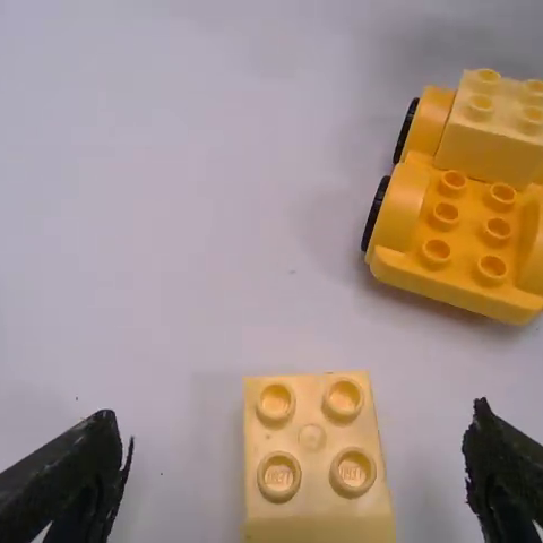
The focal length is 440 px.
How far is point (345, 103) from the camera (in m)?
0.21
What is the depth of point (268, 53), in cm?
23.0
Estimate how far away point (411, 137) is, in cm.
15.9
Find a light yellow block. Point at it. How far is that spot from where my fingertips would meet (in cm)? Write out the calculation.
Where the fingertips would meet: at (290, 436), depth ≈ 9.5 cm
Light yellow block: at (317, 489), depth ≈ 9.4 cm
Ahead = object depth - fingertip depth = 9.4 - 9.5 = -0.1 cm
Right of the fingertips ≈ 0.6 cm
Down from the fingertips ≈ 1.1 cm
Total distance = sqrt(ahead^2 + right^2 + down^2) = sqrt((-0.1)^2 + 0.6^2 + 1.1^2) = 1.3 cm
